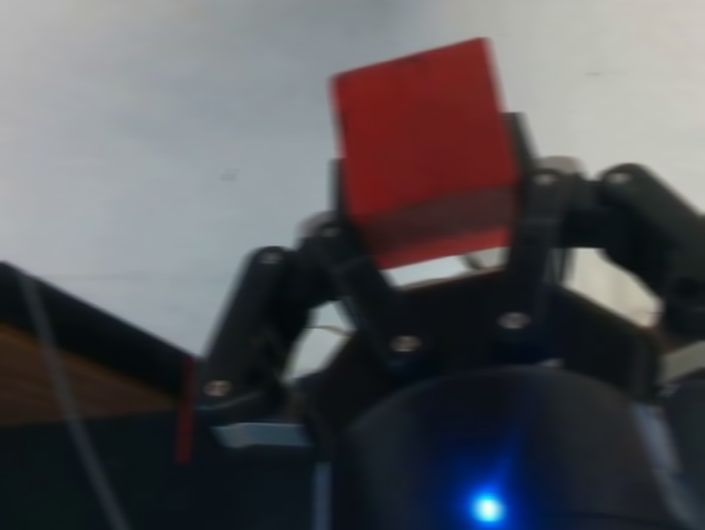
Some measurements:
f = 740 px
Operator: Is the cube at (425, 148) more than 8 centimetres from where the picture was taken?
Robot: Yes.
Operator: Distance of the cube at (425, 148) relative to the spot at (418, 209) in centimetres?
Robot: ~1.5 centimetres.
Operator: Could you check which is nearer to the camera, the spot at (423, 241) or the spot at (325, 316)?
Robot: The spot at (423, 241).
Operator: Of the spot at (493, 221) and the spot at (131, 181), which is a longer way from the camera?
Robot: The spot at (131, 181).
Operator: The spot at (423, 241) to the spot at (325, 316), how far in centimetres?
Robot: ~51.8 centimetres.
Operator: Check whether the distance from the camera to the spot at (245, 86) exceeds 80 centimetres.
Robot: No.
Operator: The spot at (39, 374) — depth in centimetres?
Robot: ~98.2 centimetres.
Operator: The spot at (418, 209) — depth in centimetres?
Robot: ~18.1 centimetres.
